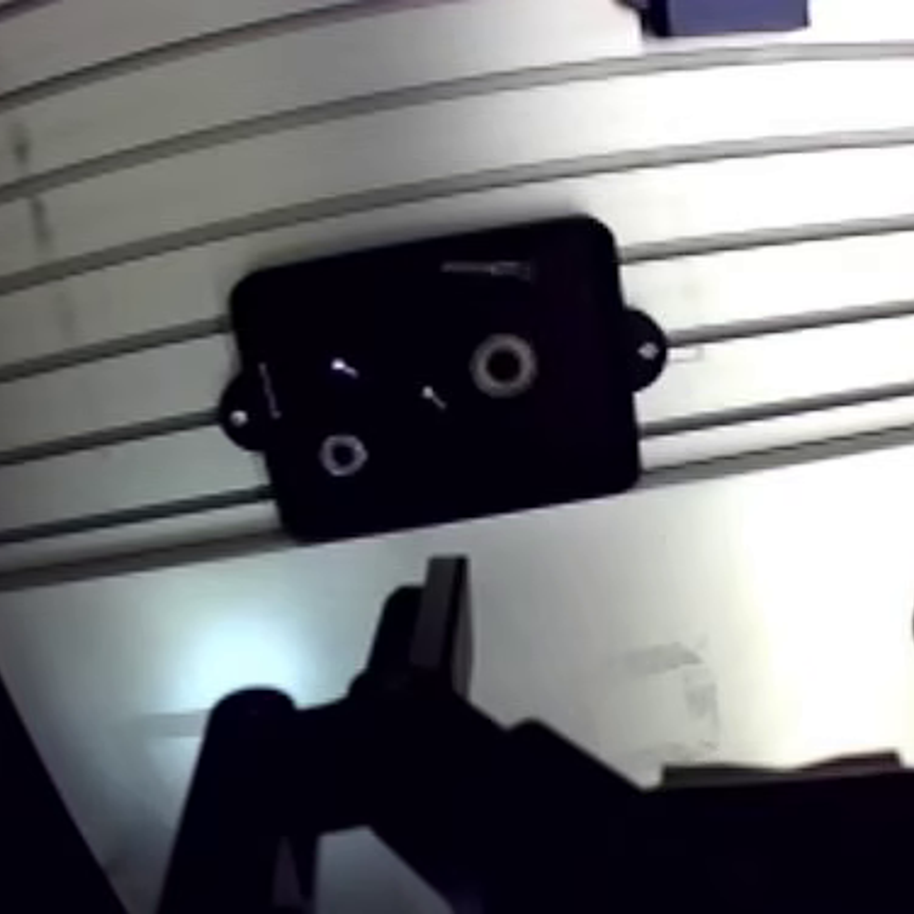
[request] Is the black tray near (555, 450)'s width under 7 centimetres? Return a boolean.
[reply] False
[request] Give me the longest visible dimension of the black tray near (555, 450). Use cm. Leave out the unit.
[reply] 24.3
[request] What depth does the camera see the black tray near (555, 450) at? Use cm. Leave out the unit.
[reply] 50.5
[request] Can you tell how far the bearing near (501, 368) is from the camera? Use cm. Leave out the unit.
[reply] 48.7
